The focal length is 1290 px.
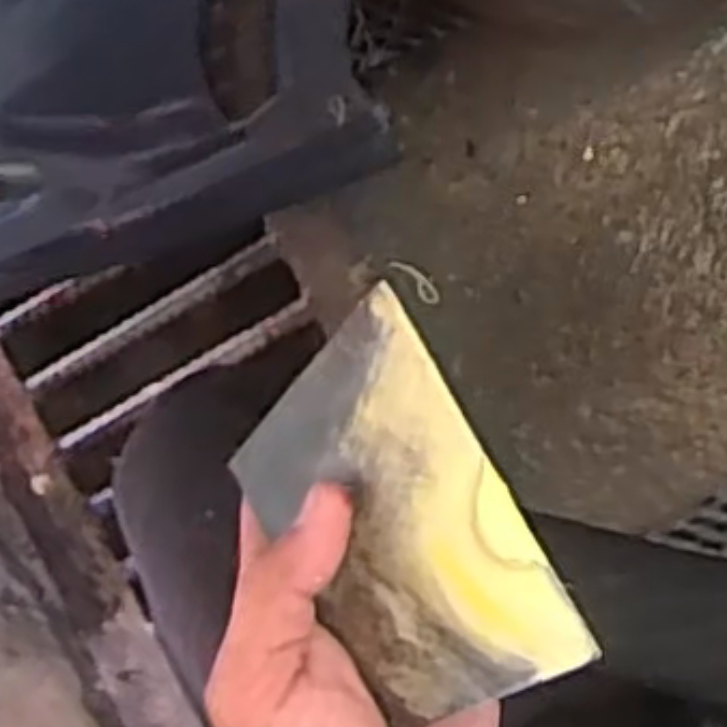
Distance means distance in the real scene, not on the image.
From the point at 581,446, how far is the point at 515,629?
54.7 cm

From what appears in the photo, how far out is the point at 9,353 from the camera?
0.994 meters

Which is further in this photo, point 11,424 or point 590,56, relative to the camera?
point 11,424

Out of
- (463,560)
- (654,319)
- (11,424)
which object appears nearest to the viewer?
(463,560)

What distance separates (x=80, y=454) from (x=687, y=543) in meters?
0.443

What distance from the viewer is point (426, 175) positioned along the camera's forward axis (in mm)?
916

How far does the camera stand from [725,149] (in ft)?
2.814

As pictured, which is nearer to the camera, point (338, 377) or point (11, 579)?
point (338, 377)

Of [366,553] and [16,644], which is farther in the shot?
[16,644]

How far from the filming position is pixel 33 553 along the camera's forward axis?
100.6 cm

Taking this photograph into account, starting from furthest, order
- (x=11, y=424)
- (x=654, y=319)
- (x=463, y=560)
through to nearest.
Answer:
(x=11, y=424) → (x=654, y=319) → (x=463, y=560)

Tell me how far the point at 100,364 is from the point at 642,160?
43.3cm

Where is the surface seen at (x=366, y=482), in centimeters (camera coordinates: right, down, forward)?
(0.2, 3.6, 39.7)

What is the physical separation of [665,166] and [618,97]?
0.059 meters

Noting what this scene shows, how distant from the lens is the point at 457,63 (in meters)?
0.902

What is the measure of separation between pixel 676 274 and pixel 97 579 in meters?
0.479

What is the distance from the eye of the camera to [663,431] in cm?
87.7

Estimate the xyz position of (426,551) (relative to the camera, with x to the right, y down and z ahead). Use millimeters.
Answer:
(19, 56, 384)

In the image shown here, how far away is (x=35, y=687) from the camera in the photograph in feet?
3.230

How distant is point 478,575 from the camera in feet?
1.225

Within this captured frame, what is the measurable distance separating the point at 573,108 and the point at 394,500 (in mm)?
564

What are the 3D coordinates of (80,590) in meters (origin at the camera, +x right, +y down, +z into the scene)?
(-0.209, 0.170, 0.999)

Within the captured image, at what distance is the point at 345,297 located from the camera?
0.932 metres
